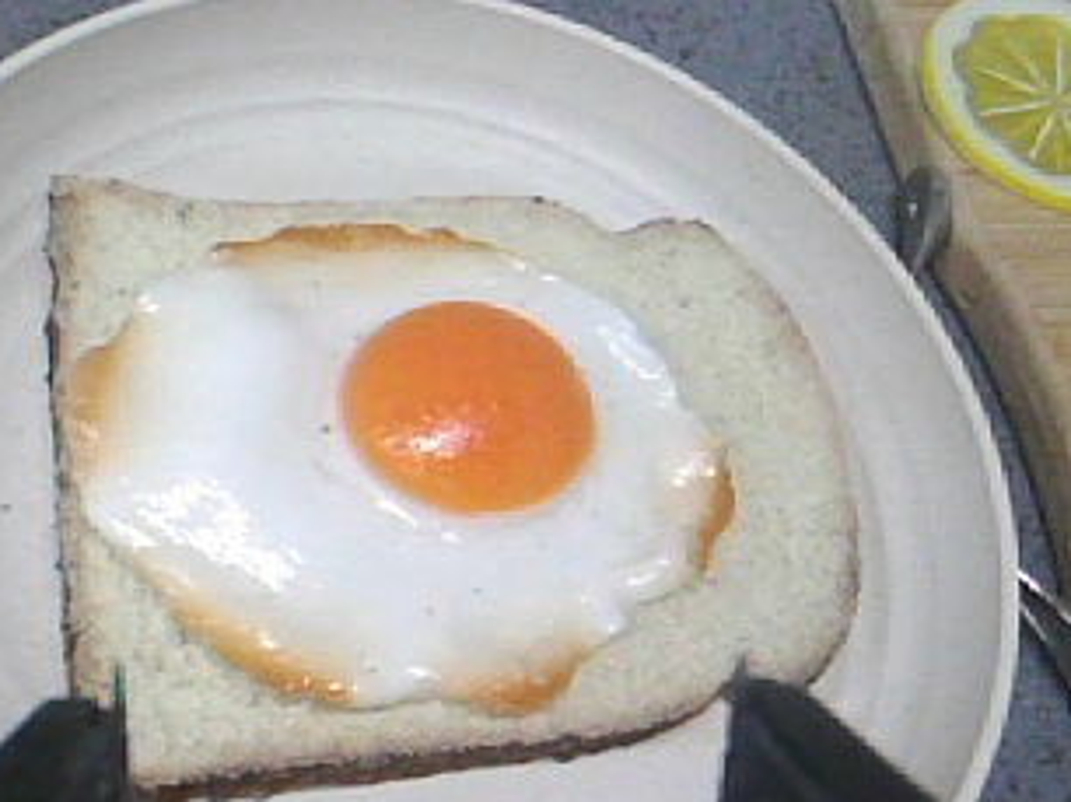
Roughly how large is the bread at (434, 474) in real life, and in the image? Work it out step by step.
Physical size ≈ 13.3 cm
Edges: (61, 494), (840, 453)
Apparent size = sqrt((840 - 61)^2 + (494 - 453)^2) = 780 px
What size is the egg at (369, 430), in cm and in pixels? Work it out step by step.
Physical size ≈ 8.9 cm
Edges: (215, 254), (575, 665)
Apparent size = sqrt((575 - 215)^2 + (665 - 254)^2) = 546 px
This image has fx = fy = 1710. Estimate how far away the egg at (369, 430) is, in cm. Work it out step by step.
Distance from the camera = focal length * physical size / apparent size = 1710 * 8.9 / 546 = 27.9 cm
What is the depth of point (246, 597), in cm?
25.4
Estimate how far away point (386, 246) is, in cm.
29.4
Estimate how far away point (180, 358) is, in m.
0.270
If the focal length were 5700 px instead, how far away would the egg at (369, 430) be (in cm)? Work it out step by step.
Distance from the camera = focal length * physical size / apparent size = 5700 * 8.9 / 546 = 92.9 cm
